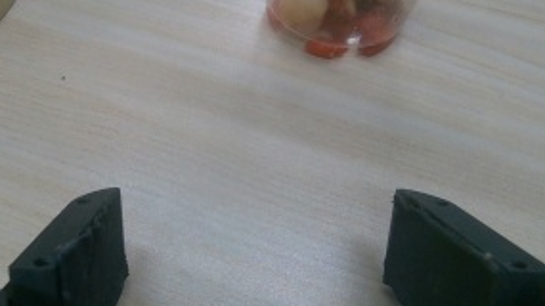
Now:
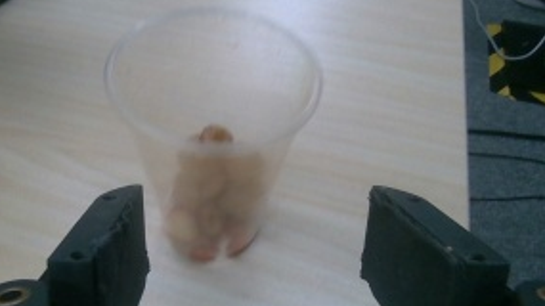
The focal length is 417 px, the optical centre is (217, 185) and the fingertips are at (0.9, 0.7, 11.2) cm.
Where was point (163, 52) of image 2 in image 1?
out of view
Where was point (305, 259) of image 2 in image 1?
[469, 67]
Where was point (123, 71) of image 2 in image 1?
out of view
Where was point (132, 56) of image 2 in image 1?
out of view
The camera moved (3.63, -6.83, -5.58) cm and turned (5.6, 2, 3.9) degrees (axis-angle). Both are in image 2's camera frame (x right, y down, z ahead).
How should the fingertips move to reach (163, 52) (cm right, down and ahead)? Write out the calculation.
Match in image 1: out of view, so can't triangulate
Depth ≈ 16.3 cm
Right of the camera = (x - centre x) · depth / focal length = (163 - 217) · 16.3 / 417 = -2.1 cm
Down from the camera = (y - centre y) · depth / focal length = (52 - 185) · 16.3 / 417 = -5.2 cm
Offset = (right, down, depth) - fingertips = (-2.1, -5.2, 16.3) - (0.9, 0.7, 11.2) = (-3.0, -5.9, 5.1) cm
Between the fingers? no
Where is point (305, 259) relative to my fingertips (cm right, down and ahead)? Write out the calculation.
Match in image 1: (469, 67)
Lens distortion: small
With the camera's turn undone = (469, 67) rotated by (-5.6, -2, -3.9) degrees = (437, 96)
Shift in y = 96 - 259 = -163 px
Pixels from centre = 96 - 185 = -89 px
Depth = (focal length · move down - pixels from centre · move ahead) / shift = (417 · (-6.83) - (-89) · (-5.58)) / (-163) = (-2848.11 - 496.62) / (-163) = -3344.73 / (-163) = 20.5 cm
Right of the camera = (x - centre x) · depth / focal length = (305 - 217) · 20.5 / 417 = 4.3 cm
Down from the camera = (y - centre y) · depth / focal length = (259 - 185) · 20.5 / 417 = 3.6 cm
Offset = (right, down, depth) - fingertips = (4.3, 3.6, 20.5) - (0.9, 0.7, 11.2) = (3.4, 2.9, 9.3) cm
Between the fingers? no
